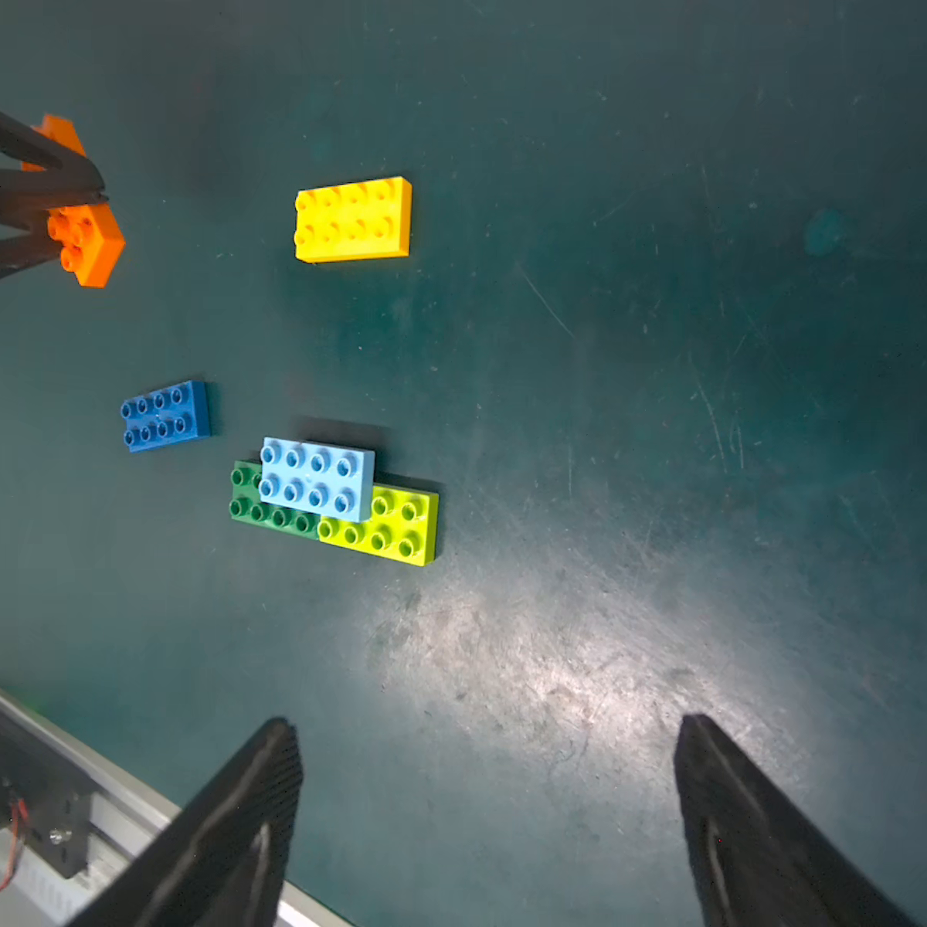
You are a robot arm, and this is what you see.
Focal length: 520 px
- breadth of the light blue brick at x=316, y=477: 3.2 cm
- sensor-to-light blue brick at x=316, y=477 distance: 26.5 cm
